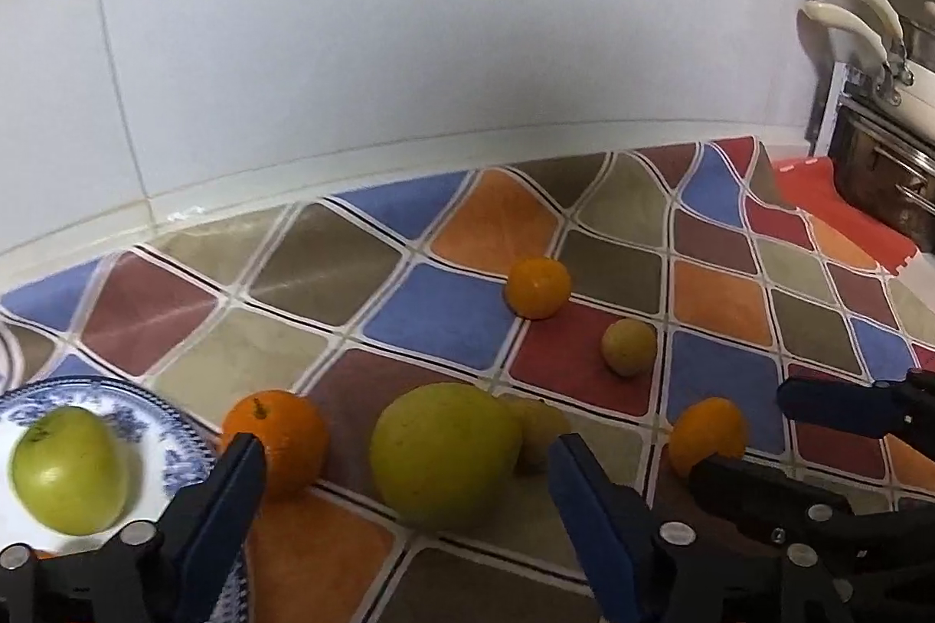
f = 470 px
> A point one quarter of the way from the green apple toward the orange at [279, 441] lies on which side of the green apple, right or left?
right
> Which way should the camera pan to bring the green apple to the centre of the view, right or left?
left
